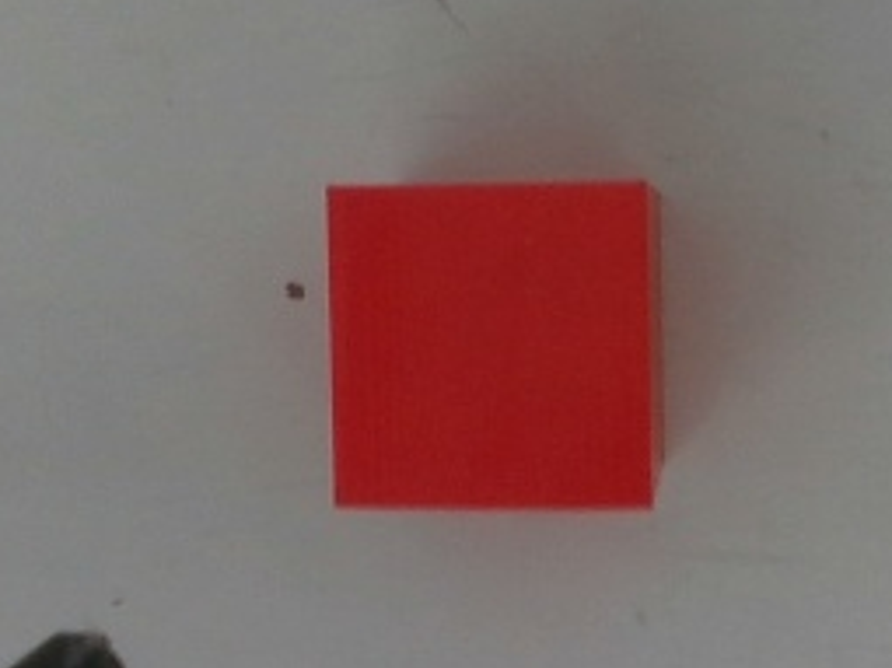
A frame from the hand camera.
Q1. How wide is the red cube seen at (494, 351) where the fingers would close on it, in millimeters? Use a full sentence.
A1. The real width of the red cube seen at (494, 351) is roughly 51 mm.

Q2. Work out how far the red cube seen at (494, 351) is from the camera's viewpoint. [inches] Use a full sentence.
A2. The distance between the lens and the red cube seen at (494, 351) is 9.6 in.

